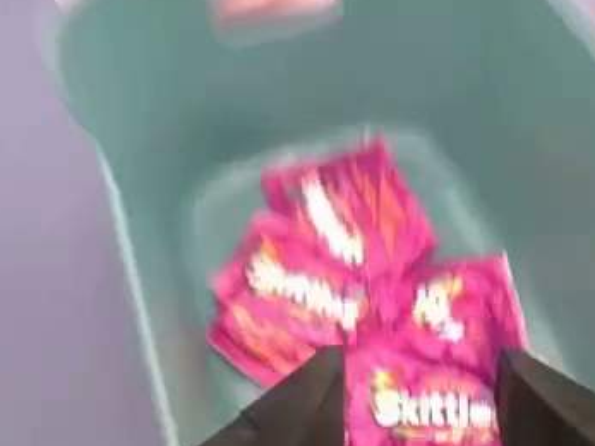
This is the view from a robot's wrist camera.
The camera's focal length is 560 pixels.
In which direction and by how much should the end effector translate sideways to align with the magenta-pink packet at [345, 198]?
Options: left by 2.7 cm | right by 2.7 cm
Answer:
left by 2.7 cm
If the hand keeps moving straight where it points, how far until the fingertips are level with the magenta-pink packet at [345, 198]?
Options: 33.0 cm | 56.6 cm | 19.3 cm | 11.2 cm
Answer:
19.3 cm
